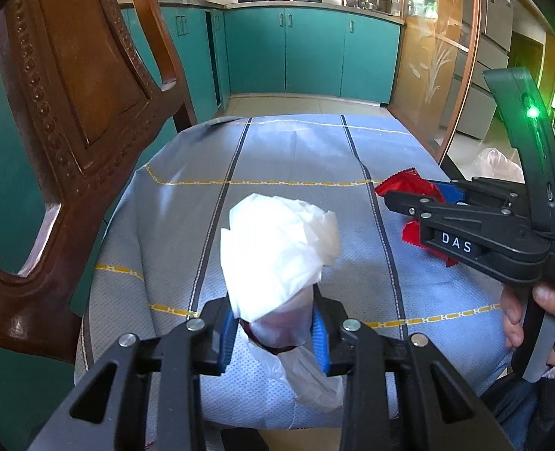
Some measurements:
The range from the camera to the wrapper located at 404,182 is 173 mm.
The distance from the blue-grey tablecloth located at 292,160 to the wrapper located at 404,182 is 149 mm.
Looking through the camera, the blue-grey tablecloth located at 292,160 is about 281 mm away.
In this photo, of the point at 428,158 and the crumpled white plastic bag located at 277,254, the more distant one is the point at 428,158.
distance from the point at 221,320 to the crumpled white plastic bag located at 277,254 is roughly 34 mm
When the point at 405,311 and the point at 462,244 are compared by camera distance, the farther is the point at 405,311.
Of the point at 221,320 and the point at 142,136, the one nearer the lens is the point at 221,320.
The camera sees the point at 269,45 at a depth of 1237 mm.
